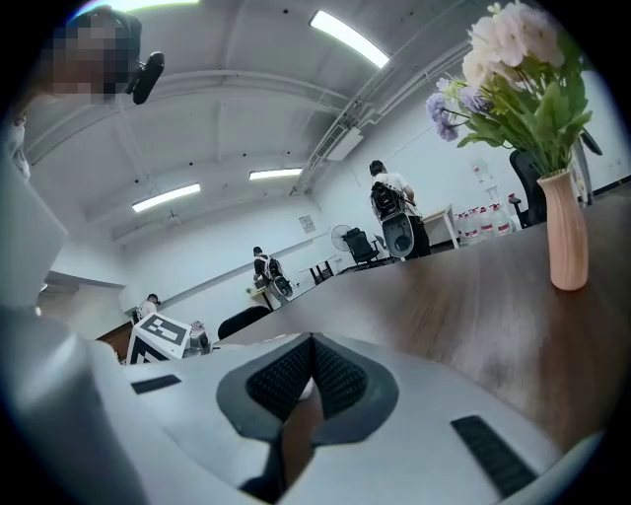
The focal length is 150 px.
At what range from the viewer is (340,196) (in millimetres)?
3861

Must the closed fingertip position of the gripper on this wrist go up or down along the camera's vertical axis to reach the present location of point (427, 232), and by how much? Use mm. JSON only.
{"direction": "up", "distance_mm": 560}

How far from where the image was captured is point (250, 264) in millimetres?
3498

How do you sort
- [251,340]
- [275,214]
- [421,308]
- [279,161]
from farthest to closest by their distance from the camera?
[275,214] > [279,161] > [251,340] > [421,308]

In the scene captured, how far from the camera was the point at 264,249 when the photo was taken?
12.080ft

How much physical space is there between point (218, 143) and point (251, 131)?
2.037 feet

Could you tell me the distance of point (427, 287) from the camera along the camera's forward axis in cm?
29.1

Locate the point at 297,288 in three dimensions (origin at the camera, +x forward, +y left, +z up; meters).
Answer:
(3.894, 0.472, -0.817)

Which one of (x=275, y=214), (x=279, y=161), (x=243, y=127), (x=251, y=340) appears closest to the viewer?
(x=251, y=340)

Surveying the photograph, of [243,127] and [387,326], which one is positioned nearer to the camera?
[387,326]

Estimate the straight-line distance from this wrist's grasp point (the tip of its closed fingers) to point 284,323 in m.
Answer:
0.479

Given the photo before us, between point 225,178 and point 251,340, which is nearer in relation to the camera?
point 251,340

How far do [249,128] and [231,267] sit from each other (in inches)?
113.18

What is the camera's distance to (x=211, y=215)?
10.302ft

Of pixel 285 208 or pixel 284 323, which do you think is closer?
pixel 284 323

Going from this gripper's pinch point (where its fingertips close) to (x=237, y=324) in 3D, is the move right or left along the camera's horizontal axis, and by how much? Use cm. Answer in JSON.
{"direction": "left", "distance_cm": 54.3}

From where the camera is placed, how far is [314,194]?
4604mm

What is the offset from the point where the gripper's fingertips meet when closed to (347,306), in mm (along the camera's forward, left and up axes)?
(322, -104, -92)

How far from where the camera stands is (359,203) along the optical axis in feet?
11.525

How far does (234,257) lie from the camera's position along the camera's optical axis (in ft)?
10.754

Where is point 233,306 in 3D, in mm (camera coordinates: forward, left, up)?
(3113, 1894, -1121)

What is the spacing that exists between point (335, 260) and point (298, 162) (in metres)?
2.979

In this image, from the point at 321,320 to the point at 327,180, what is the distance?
4317 millimetres

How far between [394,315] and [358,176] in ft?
12.206

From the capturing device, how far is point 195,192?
8.202 ft

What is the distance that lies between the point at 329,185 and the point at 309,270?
8.196 ft

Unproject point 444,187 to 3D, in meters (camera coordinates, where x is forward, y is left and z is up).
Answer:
(1.977, -2.254, 1.223)
